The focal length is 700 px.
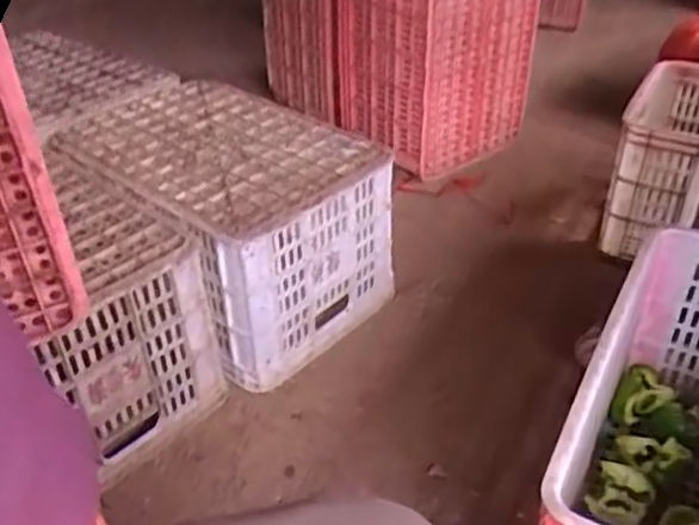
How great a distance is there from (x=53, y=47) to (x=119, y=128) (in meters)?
0.491

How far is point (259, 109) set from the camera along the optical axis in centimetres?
126.5

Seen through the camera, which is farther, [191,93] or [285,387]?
[191,93]

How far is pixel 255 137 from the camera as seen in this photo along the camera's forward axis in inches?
46.09

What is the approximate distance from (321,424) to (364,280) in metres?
0.257

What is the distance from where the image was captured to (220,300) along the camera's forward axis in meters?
1.039

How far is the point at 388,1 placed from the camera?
4.881 feet

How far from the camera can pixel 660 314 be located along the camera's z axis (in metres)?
0.976

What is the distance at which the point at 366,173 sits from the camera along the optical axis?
1062 millimetres

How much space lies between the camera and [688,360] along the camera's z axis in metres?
1.001

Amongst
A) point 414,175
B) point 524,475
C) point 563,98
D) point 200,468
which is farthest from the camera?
point 563,98

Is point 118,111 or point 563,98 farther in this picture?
point 563,98

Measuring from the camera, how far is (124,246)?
0.943 m

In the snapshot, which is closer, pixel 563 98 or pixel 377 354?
pixel 377 354

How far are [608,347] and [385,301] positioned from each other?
0.548 metres

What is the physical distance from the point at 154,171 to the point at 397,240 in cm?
53.8

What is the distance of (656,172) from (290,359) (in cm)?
67.8

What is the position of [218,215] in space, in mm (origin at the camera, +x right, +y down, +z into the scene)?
(-181, -65, 978)

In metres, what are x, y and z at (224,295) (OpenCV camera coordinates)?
(-0.180, 0.047, 1.017)

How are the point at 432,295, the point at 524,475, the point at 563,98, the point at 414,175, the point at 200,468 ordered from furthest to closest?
the point at 563,98 → the point at 414,175 → the point at 432,295 → the point at 524,475 → the point at 200,468

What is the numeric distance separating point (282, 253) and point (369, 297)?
0.854ft

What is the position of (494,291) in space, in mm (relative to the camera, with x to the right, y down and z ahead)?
(278, 56, 1354)

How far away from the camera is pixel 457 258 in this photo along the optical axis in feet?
4.595
